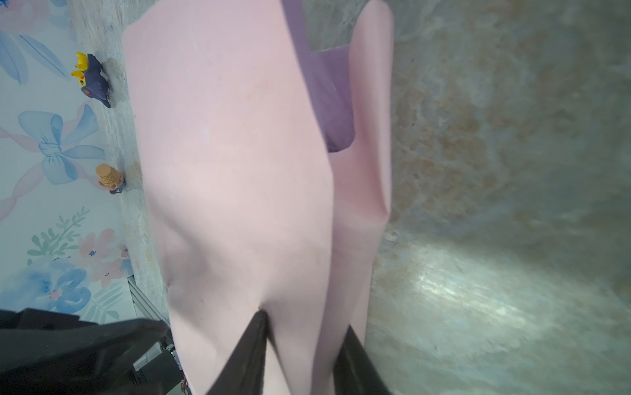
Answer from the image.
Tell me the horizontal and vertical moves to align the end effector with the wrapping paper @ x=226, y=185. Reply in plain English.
You'd go 2.7 cm left and 5.6 cm up.
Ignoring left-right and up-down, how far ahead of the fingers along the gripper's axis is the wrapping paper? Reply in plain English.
About 0.9 cm along the axis.
